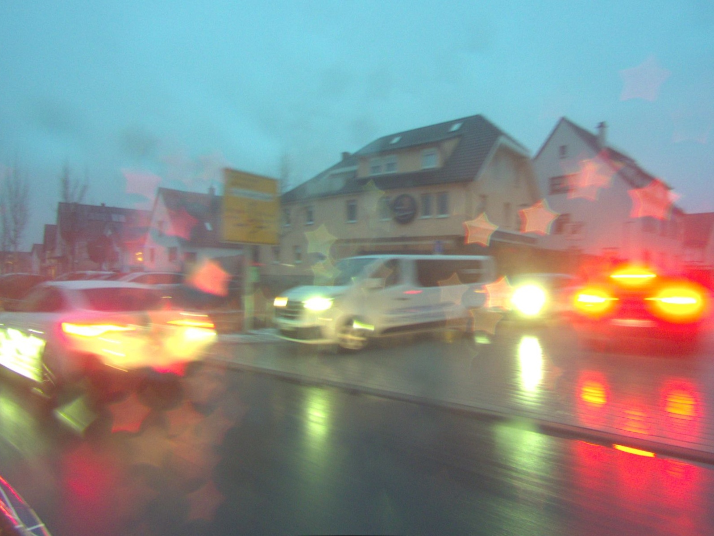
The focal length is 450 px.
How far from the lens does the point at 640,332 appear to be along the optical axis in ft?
26.1

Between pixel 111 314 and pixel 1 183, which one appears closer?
pixel 111 314

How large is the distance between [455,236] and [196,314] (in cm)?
2054

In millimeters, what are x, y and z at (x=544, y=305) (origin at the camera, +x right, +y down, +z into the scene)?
(5440, 1047, 12981)

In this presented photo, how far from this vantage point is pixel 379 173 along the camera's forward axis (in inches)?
1114

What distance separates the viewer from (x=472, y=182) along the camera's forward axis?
24.7 meters

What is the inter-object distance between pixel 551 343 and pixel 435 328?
92.6 inches

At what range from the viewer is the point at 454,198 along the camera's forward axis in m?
24.5

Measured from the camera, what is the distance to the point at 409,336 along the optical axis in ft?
32.4

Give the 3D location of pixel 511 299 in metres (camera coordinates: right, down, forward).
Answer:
(4.43, 0.87, 12.84)

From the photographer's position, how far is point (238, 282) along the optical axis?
14035 millimetres

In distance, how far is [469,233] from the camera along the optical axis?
79.4 ft

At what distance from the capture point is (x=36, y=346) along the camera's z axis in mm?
5693

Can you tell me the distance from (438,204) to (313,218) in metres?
11.1

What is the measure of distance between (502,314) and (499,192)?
1624 cm

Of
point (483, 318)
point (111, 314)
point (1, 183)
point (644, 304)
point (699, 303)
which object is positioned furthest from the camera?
point (1, 183)

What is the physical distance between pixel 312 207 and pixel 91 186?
50.6ft

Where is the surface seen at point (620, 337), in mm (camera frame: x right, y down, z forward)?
(4769, 1223, 8104)

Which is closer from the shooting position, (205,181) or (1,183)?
(205,181)

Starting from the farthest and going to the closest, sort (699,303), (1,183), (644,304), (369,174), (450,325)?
(369,174), (1,183), (450,325), (644,304), (699,303)

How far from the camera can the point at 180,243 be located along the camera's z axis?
124 ft

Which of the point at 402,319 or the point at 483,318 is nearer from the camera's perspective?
the point at 402,319

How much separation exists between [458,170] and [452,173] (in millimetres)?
348
